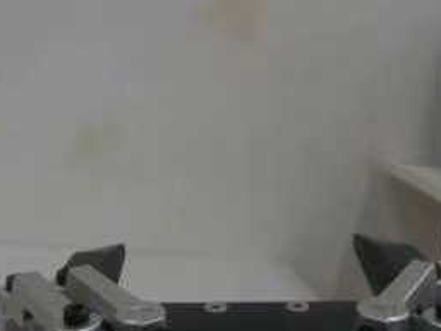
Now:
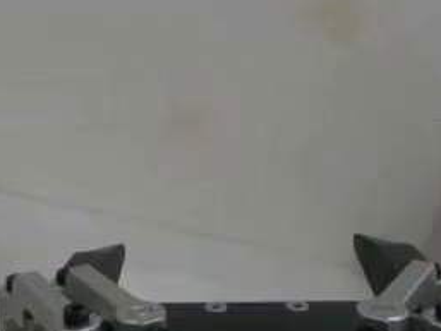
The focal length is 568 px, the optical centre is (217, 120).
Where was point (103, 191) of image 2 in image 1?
[23, 221]
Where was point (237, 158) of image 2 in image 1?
[155, 169]
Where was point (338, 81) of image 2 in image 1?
[245, 79]
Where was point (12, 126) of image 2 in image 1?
out of view
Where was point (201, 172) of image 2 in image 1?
[121, 188]
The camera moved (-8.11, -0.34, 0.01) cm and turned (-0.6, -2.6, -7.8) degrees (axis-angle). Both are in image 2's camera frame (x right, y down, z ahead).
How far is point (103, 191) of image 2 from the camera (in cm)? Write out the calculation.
Same point in image 1: (23, 221)
Lens distortion: small
Corrected for the turn = (23, 221) rotated by (0.6, 2.6, 7.8) degrees = (40, 188)
Shift in x = 40 − 103 = -63 px
Pixels from centre = 40 − 217 = -177 px
Depth = (focal length × move right − pixels from centre × move ahead) ÷ shift = (568 × (-8.11) − (-177) × 0.01) ÷ (-63) = (-4606.48 − (-1.77)) ÷ (-63) = -4604.71 ÷ (-63) = 73.1 cm
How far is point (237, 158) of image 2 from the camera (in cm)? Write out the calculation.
Same point in image 1: (155, 169)
Lens distortion: small
Corrected for the turn = (155, 169) rotated by (0.6, 2.6, 7.8) degrees = (175, 156)
Shift in x = 175 − 237 = -62 px
Pixels from centre = 175 − 217 = -42 px
Depth = (focal length × move right − pixels from centre × move ahead) ÷ shift = (568 × (-8.11) − (-42) × 0.01) ÷ (-62) = (-4606.48 − (-0.42)) ÷ (-62) = -4606.06 ÷ (-62) = 74.3 cm
